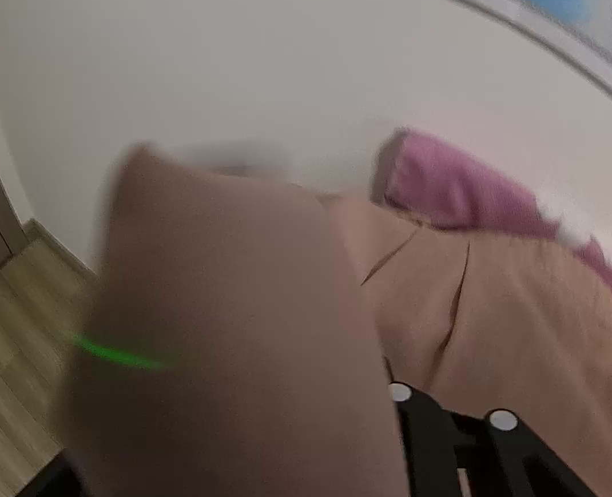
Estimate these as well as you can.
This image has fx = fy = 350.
Please determine how far apart the point at (462,152) and the point at (86,76) are. I need it in cm. 42.5 centimetres
Note to self: check how much farther the point at (462,152) is from the camera than the point at (530,36). I need it in cm. 7.0 centimetres
What's the as-the-crow-flies distance from the point at (527,146) to the point at (231,30)? I need it in cm. 22.9 centimetres
